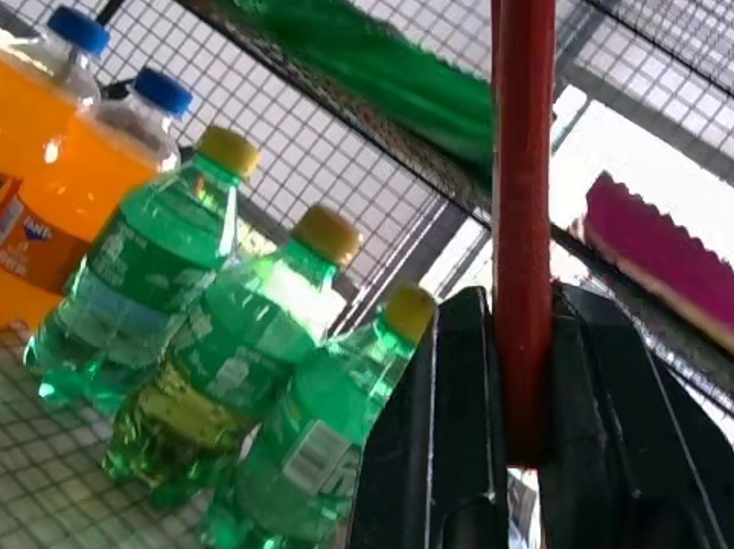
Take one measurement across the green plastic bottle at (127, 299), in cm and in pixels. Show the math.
Real size ≈ 16.4 cm
Endpoints: (56, 405), (239, 136)
Size in pixels = √((239 − 56)² + (405 − 136)²) = 325 px
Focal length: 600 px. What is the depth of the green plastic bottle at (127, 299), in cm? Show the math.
Distance = focal length × real size / size in pixels = 600 × 16.4 / 325 = 30.3 cm
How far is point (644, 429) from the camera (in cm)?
6.4
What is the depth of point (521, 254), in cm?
7.8
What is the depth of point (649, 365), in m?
0.072
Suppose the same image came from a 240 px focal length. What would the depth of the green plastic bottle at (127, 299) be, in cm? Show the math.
Distance = focal length × real size / size in pixels = 240 × 16.4 / 325 = 12.1 cm
